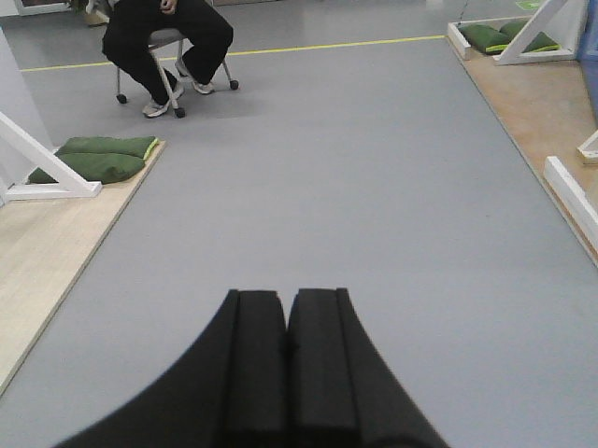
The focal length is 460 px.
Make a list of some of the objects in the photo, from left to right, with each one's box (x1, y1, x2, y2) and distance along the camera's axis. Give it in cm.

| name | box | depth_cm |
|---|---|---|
| white wooden bracket | [0, 112, 102, 203] | 186.2 |
| wooden board | [0, 142, 165, 395] | 165.7 |
| white wooden block | [5, 182, 102, 201] | 190.7 |
| green sandbag | [29, 153, 145, 184] | 194.2 |
| green sandbag | [55, 136, 159, 161] | 212.7 |
| gray chair | [116, 28, 239, 118] | 237.1 |
| white wooden bracket | [448, 0, 588, 65] | 259.8 |
| white wooden block | [448, 23, 473, 61] | 290.8 |
| green sandbag | [459, 23, 511, 54] | 274.7 |
| wooden board | [461, 51, 598, 265] | 209.5 |
| white wooden block | [493, 49, 576, 65] | 253.7 |
| green sandbag | [500, 20, 560, 52] | 264.1 |
| white wooden bracket | [544, 156, 598, 251] | 150.3 |

